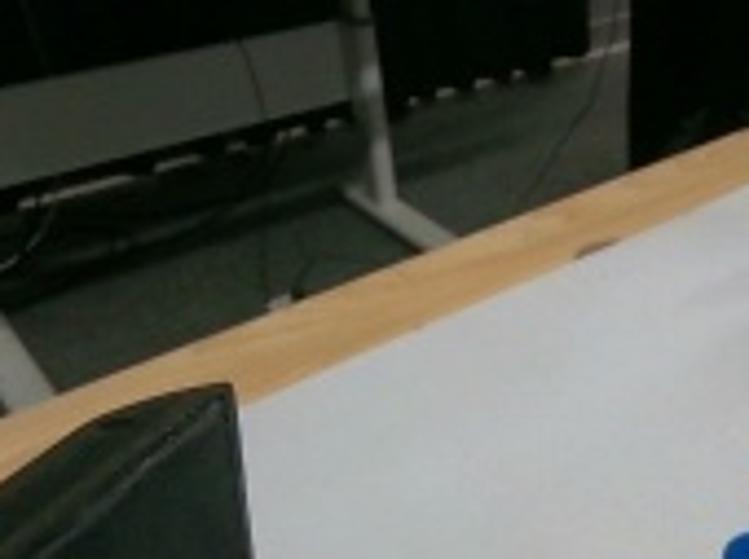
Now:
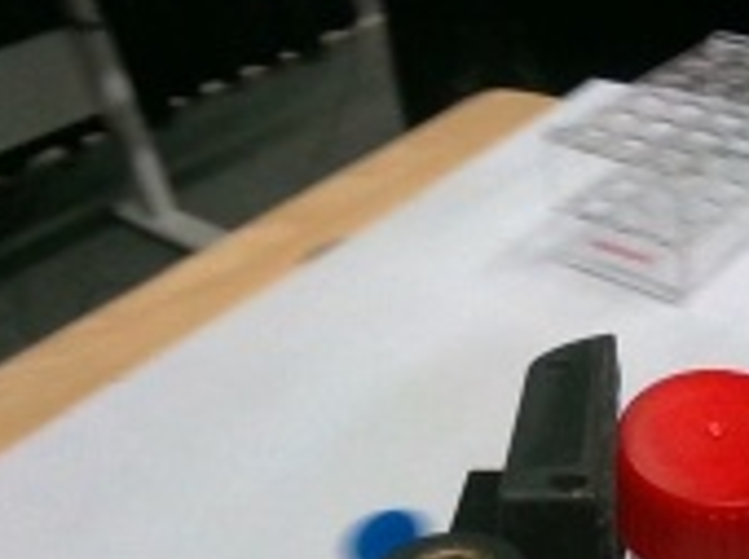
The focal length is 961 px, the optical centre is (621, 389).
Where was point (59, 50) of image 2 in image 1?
[328, 40]
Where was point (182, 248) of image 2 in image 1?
[397, 235]
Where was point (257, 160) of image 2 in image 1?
[476, 166]
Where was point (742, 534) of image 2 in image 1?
moved
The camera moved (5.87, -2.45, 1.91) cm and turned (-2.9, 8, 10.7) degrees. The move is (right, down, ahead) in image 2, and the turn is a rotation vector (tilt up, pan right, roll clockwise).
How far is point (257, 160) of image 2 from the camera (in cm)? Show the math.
In image 1: (476, 166)
Lens distortion: small
Corrected for the turn = (476, 166) rotated by (2.9, -8, -10.7) degrees = (287, 151)
Shift in x = 287 - 257 = 30 px
Pixels from centre = 287 - 621 = -334 px
Depth = (focal length * move right - pixels from centre * move ahead) / shift = (961 * 5.87 - (-334) * 1.91) / 30 = (5641.07 - (-637.94)) / 30 = 6279.01 / 30 = 209.3 cm
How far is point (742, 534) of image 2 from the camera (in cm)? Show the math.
In image 1: it moved, so can't triangulate
Estimated depth ~ 9.2 cm
